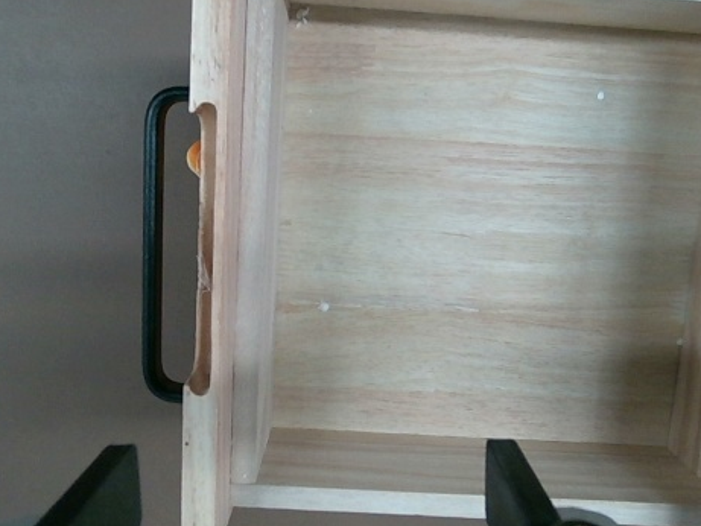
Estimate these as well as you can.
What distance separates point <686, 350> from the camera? around 37.3 cm
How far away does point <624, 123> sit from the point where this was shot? around 35.1 cm
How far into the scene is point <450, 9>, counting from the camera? around 32.3 cm
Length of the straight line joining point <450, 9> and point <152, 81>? around 32.9 cm
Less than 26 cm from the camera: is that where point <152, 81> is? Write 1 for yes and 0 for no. 0
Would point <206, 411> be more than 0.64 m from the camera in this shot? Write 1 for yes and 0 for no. 0
